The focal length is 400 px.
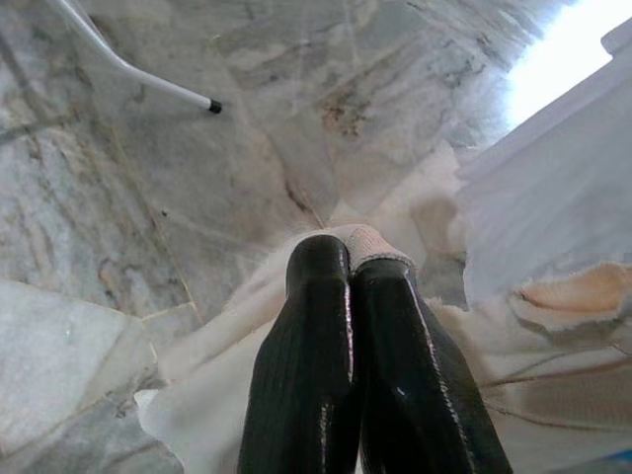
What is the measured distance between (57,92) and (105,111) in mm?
101

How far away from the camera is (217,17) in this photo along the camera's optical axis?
106.9cm

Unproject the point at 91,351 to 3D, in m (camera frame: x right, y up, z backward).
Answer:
(-0.372, -0.185, -0.641)

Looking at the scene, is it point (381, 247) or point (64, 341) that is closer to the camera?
point (381, 247)

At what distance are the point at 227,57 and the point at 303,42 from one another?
9.56 inches

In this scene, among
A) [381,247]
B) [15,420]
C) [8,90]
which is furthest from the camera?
[8,90]

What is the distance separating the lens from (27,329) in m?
0.628

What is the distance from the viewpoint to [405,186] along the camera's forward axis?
39.50 inches

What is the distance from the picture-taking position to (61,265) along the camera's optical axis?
68.3cm

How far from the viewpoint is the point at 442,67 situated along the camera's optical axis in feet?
4.237

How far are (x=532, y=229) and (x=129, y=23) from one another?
102.7cm

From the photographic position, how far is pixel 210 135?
2.935 ft

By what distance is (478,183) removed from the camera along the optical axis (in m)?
0.995

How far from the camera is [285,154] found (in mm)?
933

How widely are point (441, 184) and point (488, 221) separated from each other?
191mm

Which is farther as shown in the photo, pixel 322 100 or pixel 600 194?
pixel 322 100

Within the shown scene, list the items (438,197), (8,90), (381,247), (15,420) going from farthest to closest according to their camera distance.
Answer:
(438,197) > (8,90) > (15,420) > (381,247)

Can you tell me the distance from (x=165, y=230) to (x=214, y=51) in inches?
20.42

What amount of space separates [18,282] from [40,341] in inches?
4.27

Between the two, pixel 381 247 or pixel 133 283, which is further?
pixel 133 283

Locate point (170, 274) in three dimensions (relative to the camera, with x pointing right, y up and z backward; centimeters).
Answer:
(-27.8, -6.8, -73.1)

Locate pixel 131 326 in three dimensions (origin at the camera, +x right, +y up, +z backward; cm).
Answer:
(-32.2, -15.2, -67.4)

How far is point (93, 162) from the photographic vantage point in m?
0.784
